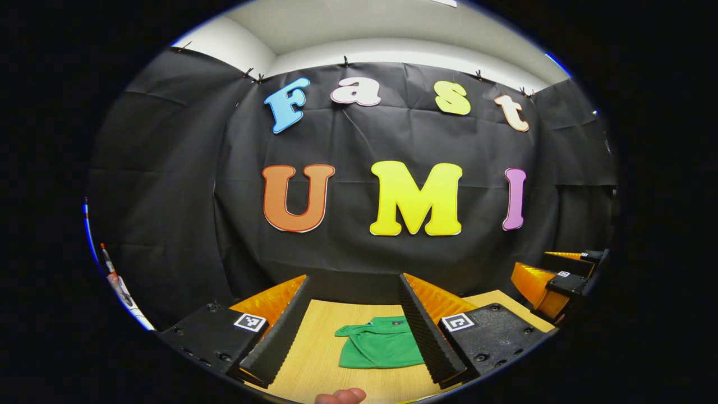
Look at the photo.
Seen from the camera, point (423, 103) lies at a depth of 617 mm.
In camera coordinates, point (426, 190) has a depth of 594 mm.
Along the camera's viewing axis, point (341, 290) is 616 mm out.
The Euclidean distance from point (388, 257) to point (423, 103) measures 727 mm.
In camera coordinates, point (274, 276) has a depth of 633 mm.
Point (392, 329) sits 442 mm from the camera.
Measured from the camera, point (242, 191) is 641 mm away.
